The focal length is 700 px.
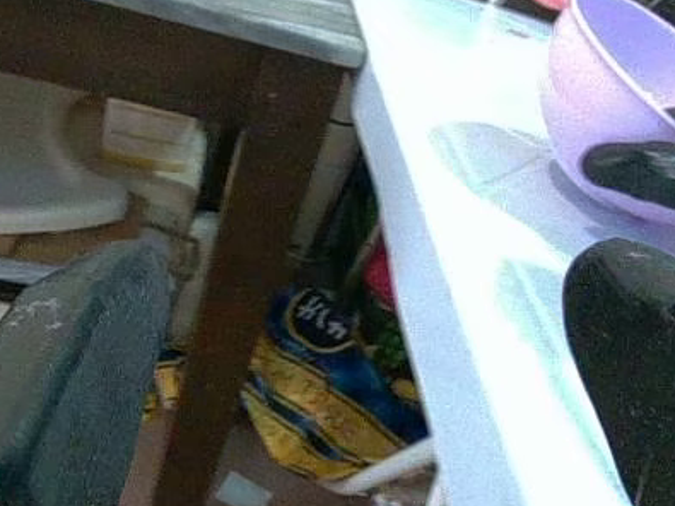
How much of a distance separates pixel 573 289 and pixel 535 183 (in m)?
0.268

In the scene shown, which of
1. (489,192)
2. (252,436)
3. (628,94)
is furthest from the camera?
(252,436)

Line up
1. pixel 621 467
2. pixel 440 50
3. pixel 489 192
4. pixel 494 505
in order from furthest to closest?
1. pixel 440 50
2. pixel 489 192
3. pixel 494 505
4. pixel 621 467

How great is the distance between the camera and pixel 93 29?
0.462 m

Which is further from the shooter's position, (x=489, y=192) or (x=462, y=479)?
(x=489, y=192)

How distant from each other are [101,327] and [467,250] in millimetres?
225

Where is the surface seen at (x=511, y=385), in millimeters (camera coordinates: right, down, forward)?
(54, 41, 220)

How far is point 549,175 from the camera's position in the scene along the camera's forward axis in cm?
37.3

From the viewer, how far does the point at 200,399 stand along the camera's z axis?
2.305 ft

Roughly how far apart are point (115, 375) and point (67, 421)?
14 millimetres

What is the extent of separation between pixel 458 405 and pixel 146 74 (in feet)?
1.176

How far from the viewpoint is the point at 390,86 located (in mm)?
434

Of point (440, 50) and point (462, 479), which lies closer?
point (462, 479)

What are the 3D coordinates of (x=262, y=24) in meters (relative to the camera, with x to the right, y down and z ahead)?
(-0.050, -0.151, 0.459)

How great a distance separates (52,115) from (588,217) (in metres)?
0.890

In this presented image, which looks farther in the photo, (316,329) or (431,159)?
(316,329)

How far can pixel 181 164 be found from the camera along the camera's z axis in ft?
3.469

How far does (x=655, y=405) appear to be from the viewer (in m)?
0.079

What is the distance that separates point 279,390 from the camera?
0.891 meters

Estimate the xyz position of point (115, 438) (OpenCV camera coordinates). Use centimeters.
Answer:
(-2.5, 2.1, 8.0)

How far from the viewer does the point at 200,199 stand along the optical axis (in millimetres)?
1107

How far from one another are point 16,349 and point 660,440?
69mm

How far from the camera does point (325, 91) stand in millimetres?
499
